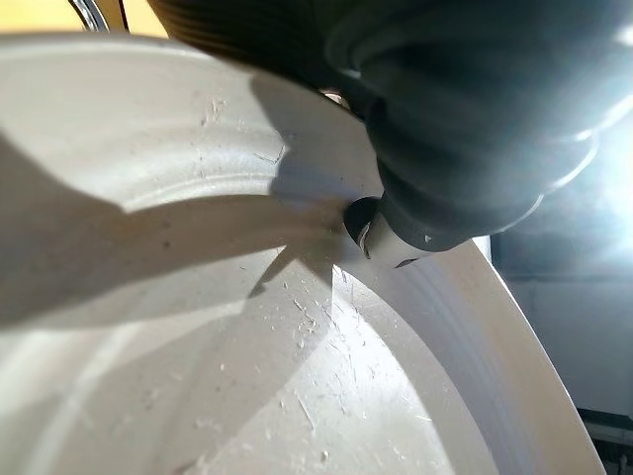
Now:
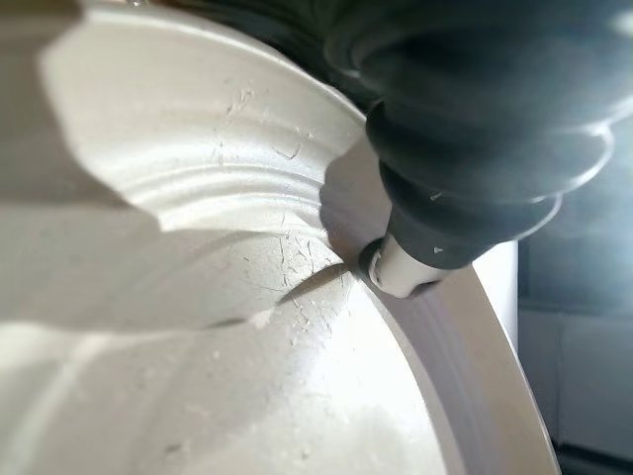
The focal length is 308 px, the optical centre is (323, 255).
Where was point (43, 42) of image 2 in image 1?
out of view
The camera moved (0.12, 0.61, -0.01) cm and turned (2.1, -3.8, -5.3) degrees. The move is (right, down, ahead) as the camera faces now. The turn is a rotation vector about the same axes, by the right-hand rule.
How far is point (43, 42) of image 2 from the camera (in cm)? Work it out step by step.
Same point in image 1: out of view, so can't triangulate
Depth by eye: about 6.7 cm
